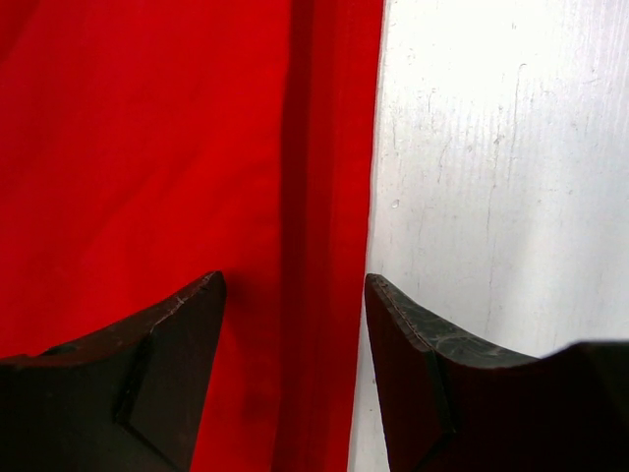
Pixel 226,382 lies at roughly 17.5 centimetres from the camera.
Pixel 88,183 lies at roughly 16.7 centimetres from the camera.
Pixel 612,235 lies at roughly 15.5 centimetres from the camera.
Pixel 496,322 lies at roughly 17.1 centimetres from the camera.
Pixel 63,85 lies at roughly 15.9 centimetres from the camera.
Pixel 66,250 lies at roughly 17.7 centimetres from the camera.
